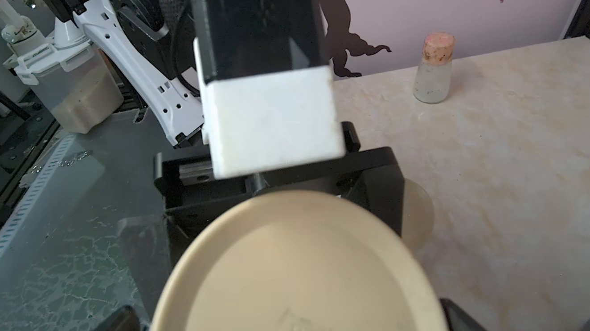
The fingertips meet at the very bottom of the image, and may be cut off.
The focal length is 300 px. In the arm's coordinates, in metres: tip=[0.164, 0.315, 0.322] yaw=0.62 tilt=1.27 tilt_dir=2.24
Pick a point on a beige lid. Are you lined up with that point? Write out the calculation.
Beige lid: at (301, 328)
Going straight down, the gripper lands at: (287, 320)
Gap right in the picture ≈ 0.005 m
Gap up in the picture ≈ -0.006 m
Picture right, in the arm's axes = (cos(yaw), sin(yaw)) = (cos(0.62), sin(0.62)) = (0.814, 0.581)
Picture up, in the arm's axes = (-sin(yaw), cos(yaw)) = (-0.581, 0.814)
Move = gap right × picture right + gap up × picture up = 0.005 × (0.814, 0.581) + (-0.006) × (-0.581, 0.814) = (0.008, -0.002) m
Goal = tip + move = (0.164, 0.315) + (0.008, -0.002) = (0.172, 0.313) m
Length of the move = √(0.008² + (-0.002)²) = 0.008 m
Lined up (within 0.02 m)? 0.008 < 0.02, so yes
